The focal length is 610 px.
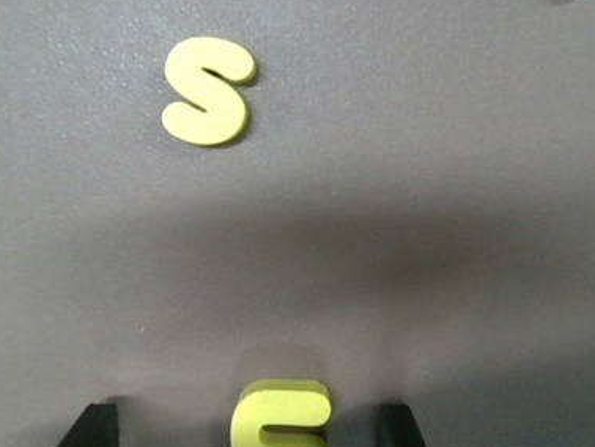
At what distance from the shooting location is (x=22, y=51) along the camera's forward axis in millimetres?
143

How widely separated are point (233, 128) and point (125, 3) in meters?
0.040

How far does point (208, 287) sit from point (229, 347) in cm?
1.6

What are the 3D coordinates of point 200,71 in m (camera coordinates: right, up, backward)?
(-0.022, 0.035, -0.137)

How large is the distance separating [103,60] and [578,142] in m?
0.115

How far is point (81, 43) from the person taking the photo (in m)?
0.143

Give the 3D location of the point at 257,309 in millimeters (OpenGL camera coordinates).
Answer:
(-10, -21, -152)

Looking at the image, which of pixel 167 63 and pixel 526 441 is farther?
pixel 526 441

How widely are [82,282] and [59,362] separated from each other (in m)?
0.022

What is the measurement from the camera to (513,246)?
0.150 meters

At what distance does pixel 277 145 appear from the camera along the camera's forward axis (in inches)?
5.76

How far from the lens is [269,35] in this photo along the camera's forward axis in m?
0.142

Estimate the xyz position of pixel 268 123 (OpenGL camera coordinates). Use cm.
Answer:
(-0.7, 2.4, -14.6)

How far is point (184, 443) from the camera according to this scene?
6.21 inches

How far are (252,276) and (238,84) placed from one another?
47 millimetres

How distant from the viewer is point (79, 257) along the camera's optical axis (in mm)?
150

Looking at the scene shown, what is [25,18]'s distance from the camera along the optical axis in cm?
14.2

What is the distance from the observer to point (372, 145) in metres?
0.146
